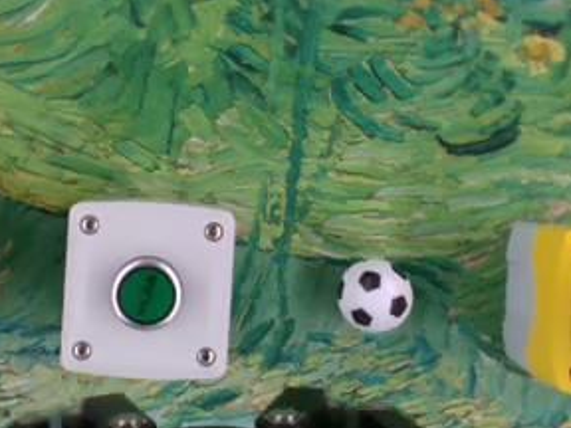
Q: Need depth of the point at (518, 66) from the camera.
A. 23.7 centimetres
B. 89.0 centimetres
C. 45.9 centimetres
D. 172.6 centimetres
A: C
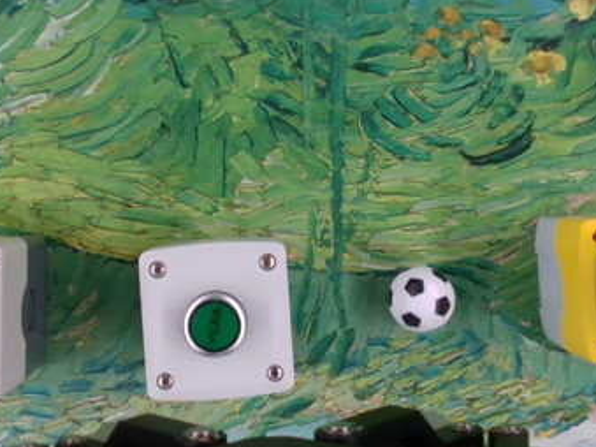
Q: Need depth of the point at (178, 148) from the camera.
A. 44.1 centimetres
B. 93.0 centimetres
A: A
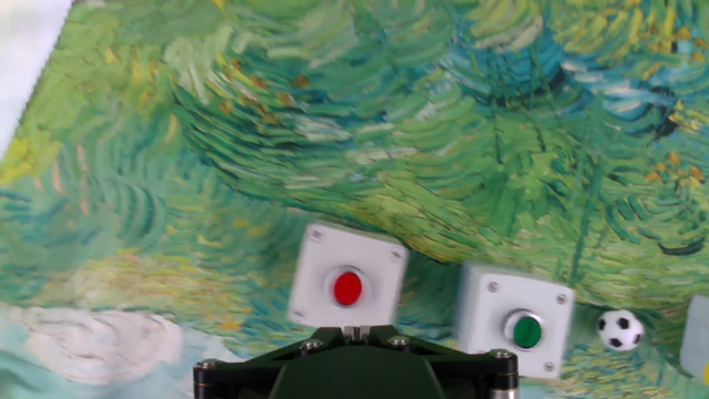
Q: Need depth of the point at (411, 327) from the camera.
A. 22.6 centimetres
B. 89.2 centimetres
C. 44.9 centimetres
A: C
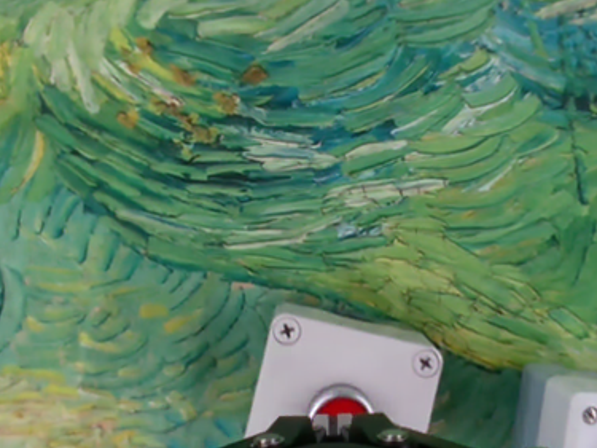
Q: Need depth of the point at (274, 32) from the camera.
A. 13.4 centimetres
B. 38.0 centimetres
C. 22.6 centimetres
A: B
